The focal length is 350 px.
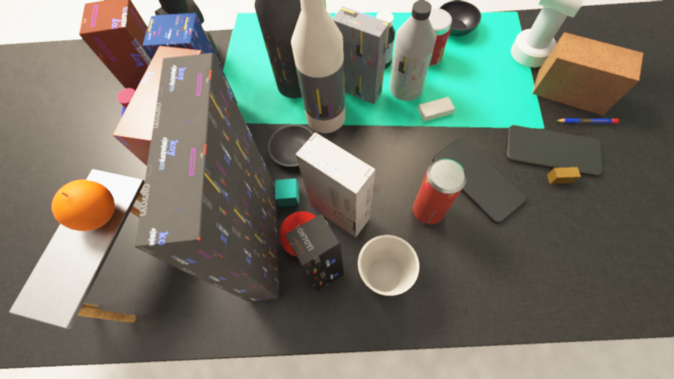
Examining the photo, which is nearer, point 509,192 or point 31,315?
point 31,315

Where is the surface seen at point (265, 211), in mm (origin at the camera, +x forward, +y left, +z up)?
(520, 105, -33)

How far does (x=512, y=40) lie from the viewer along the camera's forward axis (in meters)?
0.752

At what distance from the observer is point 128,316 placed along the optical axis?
0.527 meters

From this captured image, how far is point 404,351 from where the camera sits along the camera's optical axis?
1122 millimetres

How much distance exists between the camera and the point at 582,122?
2.146ft

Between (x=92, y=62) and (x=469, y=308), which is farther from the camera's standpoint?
(x=92, y=62)

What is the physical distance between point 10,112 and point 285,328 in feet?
2.388

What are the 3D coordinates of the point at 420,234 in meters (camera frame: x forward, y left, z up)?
(0.582, -0.138, -0.075)

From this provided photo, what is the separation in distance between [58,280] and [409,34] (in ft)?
1.987

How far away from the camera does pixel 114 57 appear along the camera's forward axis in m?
0.588

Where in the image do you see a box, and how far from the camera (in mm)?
[317,251], 394 mm

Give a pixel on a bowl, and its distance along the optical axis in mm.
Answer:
[288, 144], 663 mm

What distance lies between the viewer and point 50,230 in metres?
0.613

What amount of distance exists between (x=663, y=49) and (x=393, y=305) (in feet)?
2.532

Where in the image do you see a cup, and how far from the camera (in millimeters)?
(388, 265), 560 millimeters

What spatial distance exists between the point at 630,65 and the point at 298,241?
2.068ft

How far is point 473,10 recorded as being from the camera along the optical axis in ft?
2.485

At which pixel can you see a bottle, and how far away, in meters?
(412, 53), 0.588 meters

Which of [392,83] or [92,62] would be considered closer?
[392,83]

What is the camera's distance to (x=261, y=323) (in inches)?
21.05
